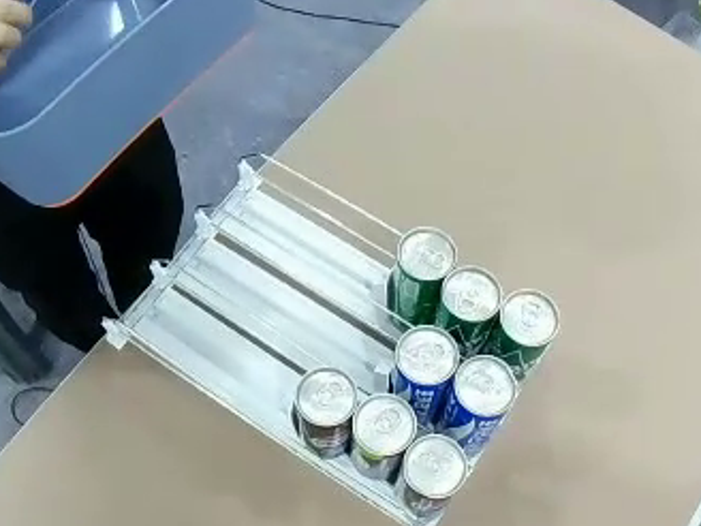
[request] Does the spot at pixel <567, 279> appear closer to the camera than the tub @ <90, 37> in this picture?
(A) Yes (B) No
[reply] (B) No
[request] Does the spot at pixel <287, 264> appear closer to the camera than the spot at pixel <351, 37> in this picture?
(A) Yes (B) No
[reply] (A) Yes
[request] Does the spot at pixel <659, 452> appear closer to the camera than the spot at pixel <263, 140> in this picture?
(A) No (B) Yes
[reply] (B) Yes
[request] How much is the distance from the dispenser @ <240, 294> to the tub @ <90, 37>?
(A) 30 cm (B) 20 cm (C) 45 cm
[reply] (A) 30 cm
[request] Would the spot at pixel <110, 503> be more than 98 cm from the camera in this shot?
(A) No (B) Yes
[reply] (A) No
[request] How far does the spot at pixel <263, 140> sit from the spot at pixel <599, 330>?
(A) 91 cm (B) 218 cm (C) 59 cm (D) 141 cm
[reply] (D) 141 cm
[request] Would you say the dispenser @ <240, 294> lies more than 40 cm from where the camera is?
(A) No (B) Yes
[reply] (B) Yes
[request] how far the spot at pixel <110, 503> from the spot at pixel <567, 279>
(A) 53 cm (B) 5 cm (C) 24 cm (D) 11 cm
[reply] (A) 53 cm
